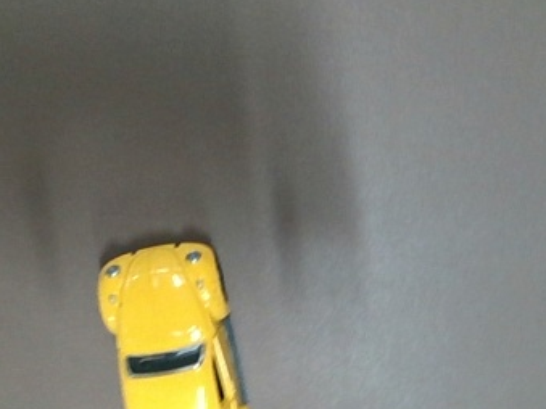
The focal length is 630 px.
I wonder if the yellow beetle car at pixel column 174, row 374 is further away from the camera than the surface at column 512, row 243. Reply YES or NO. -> NO
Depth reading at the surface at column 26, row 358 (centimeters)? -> about 24.4 centimetres
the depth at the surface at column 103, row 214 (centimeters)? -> about 23.7 centimetres
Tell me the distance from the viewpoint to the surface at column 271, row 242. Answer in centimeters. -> about 24.0 centimetres
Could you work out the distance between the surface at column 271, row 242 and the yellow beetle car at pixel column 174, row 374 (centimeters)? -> about 6.2 centimetres
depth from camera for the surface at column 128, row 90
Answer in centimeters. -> about 23.2 centimetres
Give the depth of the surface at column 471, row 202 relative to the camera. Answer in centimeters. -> about 23.9 centimetres
